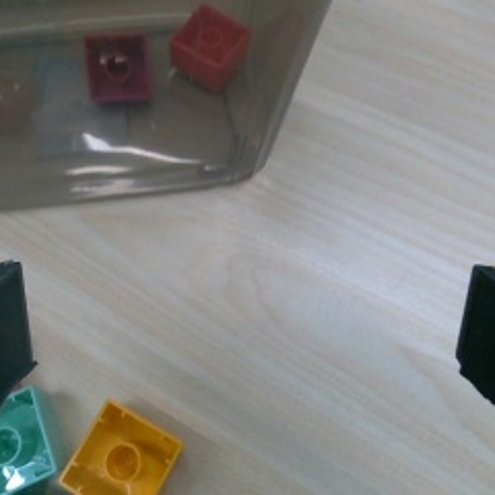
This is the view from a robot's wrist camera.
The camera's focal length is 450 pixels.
Q1. If the green block at (17, 460) tows the red block at (118, 67) behind it, which way is the pair heading in the image, right or left?
A1. Left

Q2. If pixels are streamed from the bottom row upward, does the green block at (17, 460) arrive before the red block at (118, 67)?
A2. Yes

Q3. If x runs from the photo's left edge rightward, is the red block at (118, 67)'s x minus the green block at (17, 460)'s x positive?
A3. Yes

Q4. Suppose the red block at (118, 67) and the green block at (17, 460) traded spots. Would the red block at (118, 67) then be farther from the camera than the green block at (17, 460)?
A4. No

Q5. First claim: the green block at (17, 460) is closer to the camera than the red block at (118, 67). Second claim: the red block at (118, 67) is closer to the camera than the green block at (17, 460). Which should be accepted, the first claim or the second claim?
A5. The first claim

